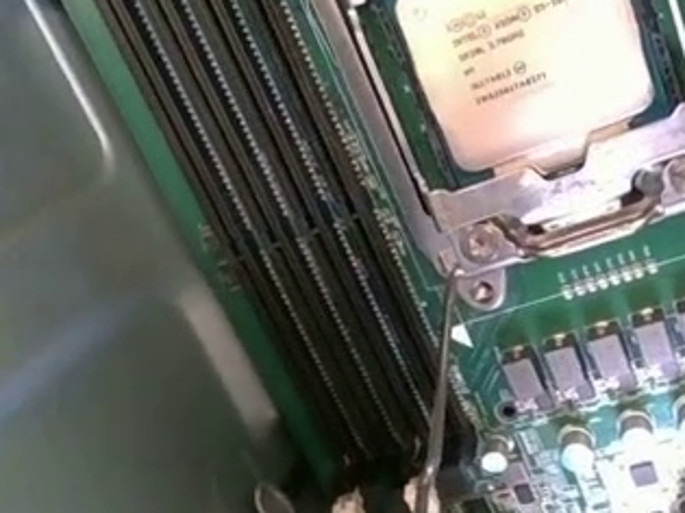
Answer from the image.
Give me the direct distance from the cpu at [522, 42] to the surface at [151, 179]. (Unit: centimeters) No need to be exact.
About 9 centimeters.
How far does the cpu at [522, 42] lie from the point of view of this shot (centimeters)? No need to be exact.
It's 17 centimeters away.
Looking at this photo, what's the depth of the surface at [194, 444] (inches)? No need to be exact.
Close to 8 inches.
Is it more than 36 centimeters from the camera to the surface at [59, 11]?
no
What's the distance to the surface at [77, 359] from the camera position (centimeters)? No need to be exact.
Roughly 17 centimeters.
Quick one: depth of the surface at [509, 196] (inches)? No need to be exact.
It's about 7 inches away.
